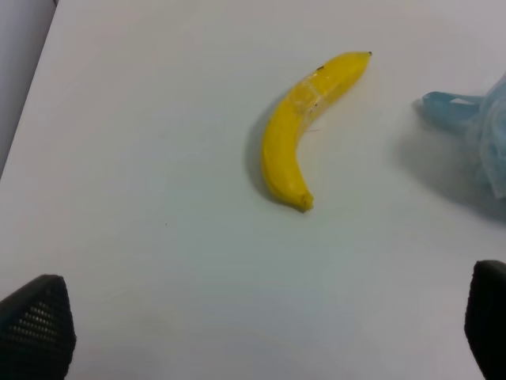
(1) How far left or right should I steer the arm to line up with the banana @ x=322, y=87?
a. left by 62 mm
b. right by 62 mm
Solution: b
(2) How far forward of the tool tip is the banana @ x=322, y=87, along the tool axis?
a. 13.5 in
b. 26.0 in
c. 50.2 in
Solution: a
